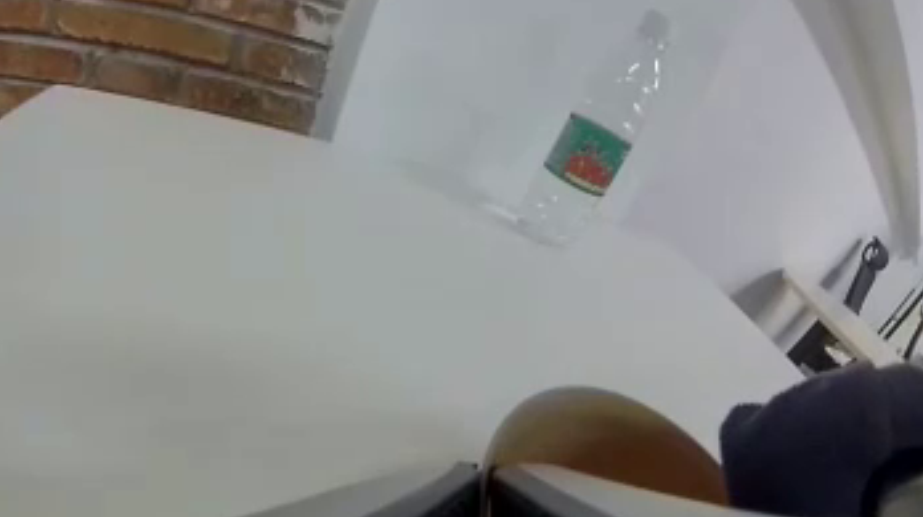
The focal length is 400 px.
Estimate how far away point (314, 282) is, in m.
0.199
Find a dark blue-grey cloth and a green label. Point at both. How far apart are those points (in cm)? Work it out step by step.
Dark blue-grey cloth: pixel (799, 454), depth: about 7.2 cm
Green label: pixel (587, 152), depth: about 31.7 cm
Difference across the image: about 14.2 cm
Depth difference = 31.7 - 7.2 = 24.5 cm
Straight-line distance = sqrt(difference across the image^2 + depth difference^2) = sqrt(14.2^2 + 24.5^2) = 28.3 cm
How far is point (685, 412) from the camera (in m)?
0.245
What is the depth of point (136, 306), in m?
0.138
